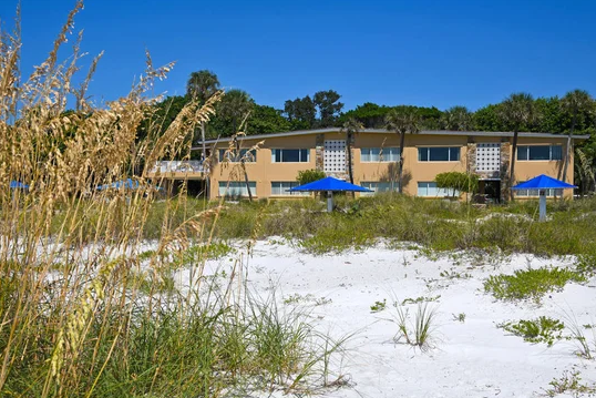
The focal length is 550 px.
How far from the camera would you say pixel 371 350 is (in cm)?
479

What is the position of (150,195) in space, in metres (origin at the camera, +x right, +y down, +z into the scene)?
(-0.77, -0.02, 2.87)

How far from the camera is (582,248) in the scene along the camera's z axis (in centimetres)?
870

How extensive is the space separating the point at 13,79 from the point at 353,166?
35.6 m

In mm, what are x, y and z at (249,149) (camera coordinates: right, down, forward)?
(-312, -323, 3571)

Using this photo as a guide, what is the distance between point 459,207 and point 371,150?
19434 millimetres

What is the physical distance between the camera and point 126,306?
3335mm

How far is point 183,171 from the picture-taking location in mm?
3577

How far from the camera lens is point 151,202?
289cm

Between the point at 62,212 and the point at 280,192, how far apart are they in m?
35.6

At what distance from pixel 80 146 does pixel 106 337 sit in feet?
3.82

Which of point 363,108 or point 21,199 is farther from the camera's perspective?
point 363,108

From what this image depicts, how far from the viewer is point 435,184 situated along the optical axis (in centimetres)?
3705

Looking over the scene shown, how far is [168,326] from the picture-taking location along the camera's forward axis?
351 centimetres

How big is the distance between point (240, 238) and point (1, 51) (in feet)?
29.2

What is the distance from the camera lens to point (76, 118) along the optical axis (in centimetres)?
269

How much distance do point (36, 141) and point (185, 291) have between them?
3.58 meters

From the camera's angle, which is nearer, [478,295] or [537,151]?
[478,295]

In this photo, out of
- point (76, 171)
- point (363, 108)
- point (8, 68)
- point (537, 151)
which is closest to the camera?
point (8, 68)

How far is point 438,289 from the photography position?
7359 millimetres

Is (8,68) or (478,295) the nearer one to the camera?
(8,68)

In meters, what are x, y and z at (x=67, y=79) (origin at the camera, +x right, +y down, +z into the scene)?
(-1.24, -0.64, 2.96)

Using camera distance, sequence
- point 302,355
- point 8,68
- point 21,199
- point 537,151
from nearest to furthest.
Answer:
point 8,68
point 21,199
point 302,355
point 537,151
